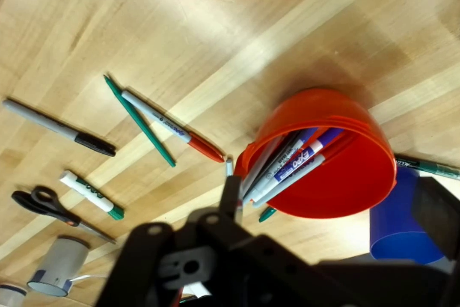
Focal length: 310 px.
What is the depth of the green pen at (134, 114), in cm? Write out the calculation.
Real size ≈ 14.2 cm
Edges: (104, 75), (174, 166)
Size in pixels = √((174 - 104)² + (166 - 75)²) = 115 px
Distance from the camera = focal length · real size / size in pixels = 310 · 14.2 / 115 = 38.3 cm
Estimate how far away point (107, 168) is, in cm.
45.6
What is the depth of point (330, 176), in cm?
33.2
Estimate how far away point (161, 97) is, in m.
0.35
